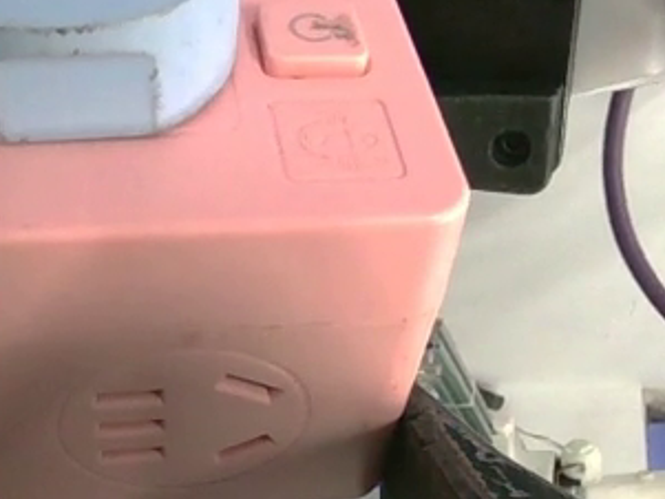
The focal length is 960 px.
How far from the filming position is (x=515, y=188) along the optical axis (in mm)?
201

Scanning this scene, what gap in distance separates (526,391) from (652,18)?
2497mm

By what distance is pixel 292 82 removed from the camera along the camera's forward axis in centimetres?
10.8

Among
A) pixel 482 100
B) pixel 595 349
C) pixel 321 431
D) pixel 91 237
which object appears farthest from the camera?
pixel 595 349

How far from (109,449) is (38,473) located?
0.011 m

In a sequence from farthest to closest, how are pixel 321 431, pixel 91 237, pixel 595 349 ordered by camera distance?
pixel 595 349 → pixel 321 431 → pixel 91 237

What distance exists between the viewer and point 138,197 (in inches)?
3.71

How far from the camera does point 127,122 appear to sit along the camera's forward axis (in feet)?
0.318

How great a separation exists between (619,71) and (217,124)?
0.440ft

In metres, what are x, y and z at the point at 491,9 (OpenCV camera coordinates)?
(0.031, -0.048, 0.199)

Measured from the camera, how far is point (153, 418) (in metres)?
0.113

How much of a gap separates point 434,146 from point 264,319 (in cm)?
2.6

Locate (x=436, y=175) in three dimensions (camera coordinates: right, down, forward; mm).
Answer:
(10, -8, 102)

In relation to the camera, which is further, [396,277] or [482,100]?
[482,100]

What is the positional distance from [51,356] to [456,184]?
0.155ft

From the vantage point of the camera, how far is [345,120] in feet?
0.344

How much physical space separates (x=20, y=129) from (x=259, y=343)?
0.035m

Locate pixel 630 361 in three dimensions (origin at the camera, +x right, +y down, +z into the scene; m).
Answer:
(0.730, 0.279, 2.443)

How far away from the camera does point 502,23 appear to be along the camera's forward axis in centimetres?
20.0

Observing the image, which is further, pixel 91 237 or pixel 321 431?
pixel 321 431

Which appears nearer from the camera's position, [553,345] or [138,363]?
[138,363]

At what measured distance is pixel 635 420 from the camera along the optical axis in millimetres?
2544

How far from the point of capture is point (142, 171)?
9.6 centimetres
